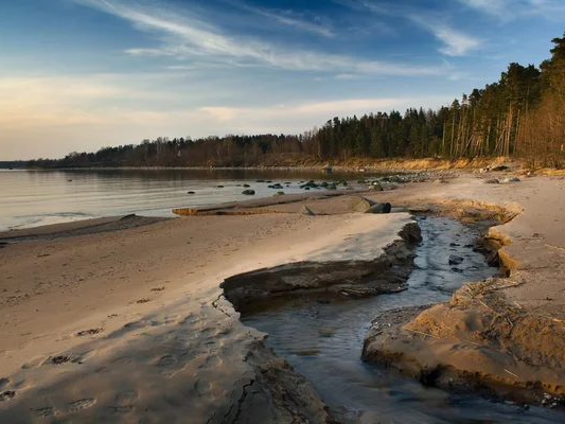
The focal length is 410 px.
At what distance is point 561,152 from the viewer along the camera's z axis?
34049mm

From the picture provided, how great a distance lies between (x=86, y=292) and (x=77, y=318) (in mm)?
2018

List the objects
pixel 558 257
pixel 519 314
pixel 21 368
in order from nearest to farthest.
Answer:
pixel 21 368 < pixel 519 314 < pixel 558 257

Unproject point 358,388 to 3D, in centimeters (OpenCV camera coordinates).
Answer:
(90, 210, 489)

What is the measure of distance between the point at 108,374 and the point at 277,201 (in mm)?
25704

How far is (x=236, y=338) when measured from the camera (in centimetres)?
510

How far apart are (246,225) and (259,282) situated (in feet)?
29.4

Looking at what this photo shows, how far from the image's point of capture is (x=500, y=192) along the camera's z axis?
914 inches

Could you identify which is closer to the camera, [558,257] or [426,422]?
[426,422]

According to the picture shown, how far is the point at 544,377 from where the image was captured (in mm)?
4502

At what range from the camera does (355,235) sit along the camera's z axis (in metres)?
12.0

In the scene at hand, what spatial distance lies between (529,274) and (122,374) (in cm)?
696

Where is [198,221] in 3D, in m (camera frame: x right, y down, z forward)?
(-4.17, 0.45, 20.22)

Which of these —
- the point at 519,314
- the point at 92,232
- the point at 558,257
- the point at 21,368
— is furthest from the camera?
the point at 92,232

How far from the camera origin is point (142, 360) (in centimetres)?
418

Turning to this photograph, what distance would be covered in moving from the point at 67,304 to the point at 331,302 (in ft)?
15.7

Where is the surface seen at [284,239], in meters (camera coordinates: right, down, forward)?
(0.06, 0.84, 12.77)

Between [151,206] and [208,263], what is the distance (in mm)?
22158

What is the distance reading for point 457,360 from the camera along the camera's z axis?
4903mm

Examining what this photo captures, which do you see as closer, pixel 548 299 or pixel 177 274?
pixel 548 299

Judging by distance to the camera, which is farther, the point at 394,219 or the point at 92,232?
the point at 92,232

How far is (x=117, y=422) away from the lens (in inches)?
126

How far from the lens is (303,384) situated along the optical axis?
4.52m
